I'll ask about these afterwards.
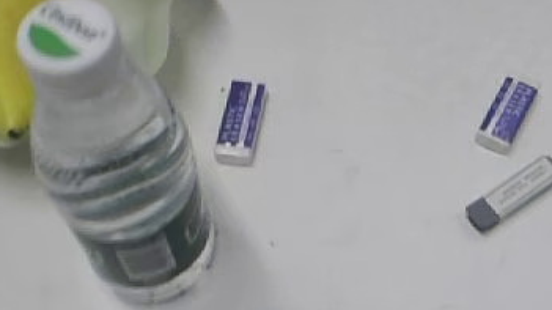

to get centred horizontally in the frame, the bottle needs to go right.
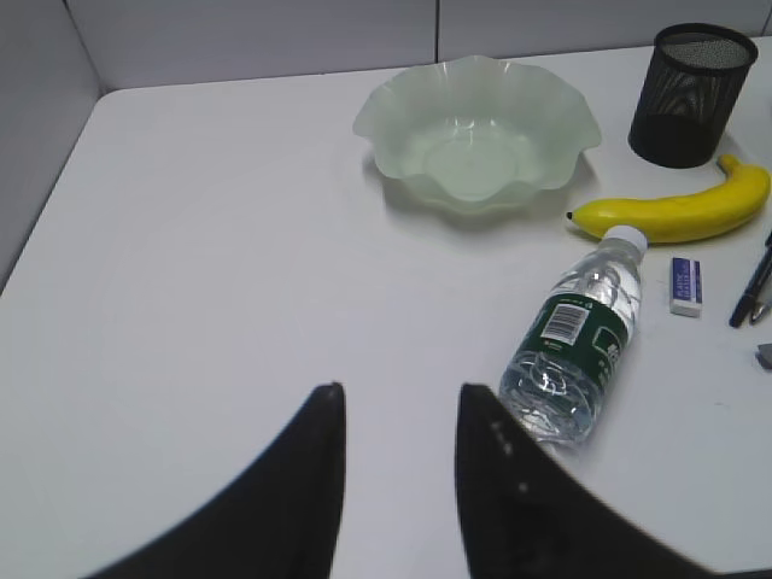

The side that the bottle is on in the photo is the right.
